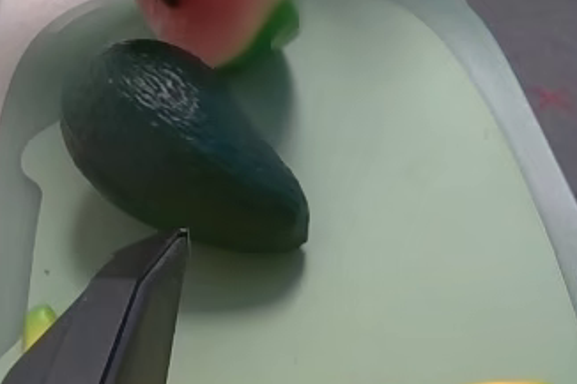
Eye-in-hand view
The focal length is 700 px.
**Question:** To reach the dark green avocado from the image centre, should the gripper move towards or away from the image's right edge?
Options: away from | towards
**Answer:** away from

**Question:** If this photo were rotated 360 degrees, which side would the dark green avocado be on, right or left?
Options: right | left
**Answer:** left

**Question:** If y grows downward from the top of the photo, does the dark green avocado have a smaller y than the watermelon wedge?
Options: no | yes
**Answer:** no

